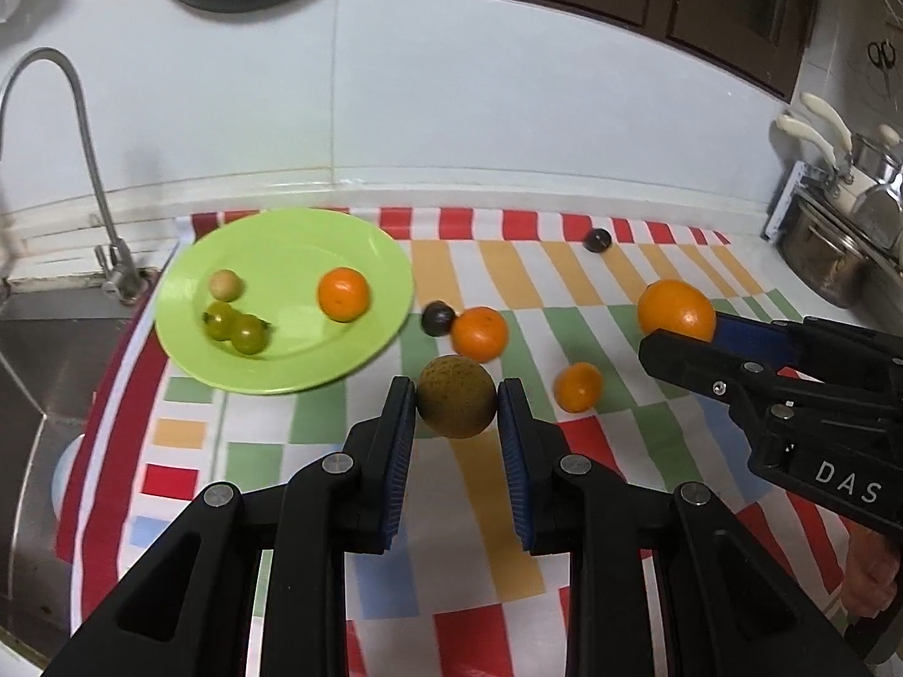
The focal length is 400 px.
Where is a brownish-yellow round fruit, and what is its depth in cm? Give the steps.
Location: (454, 387)
Opposite edges: (456, 355), (456, 438)
Apparent size = 438 - 355 = 83 px
Real size: about 2.6 cm
Distance = focal length * real size / apparent size = 400 * 2.6 / 83 = 12.5 cm
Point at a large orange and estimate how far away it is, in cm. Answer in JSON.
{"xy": [672, 305], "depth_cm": 14.2}
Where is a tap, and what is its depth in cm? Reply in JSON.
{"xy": [114, 258], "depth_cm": 27.6}
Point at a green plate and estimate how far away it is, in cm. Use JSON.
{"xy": [281, 252], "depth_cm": 34.6}
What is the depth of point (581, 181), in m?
0.457
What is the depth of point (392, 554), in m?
0.174
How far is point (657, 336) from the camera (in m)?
0.138
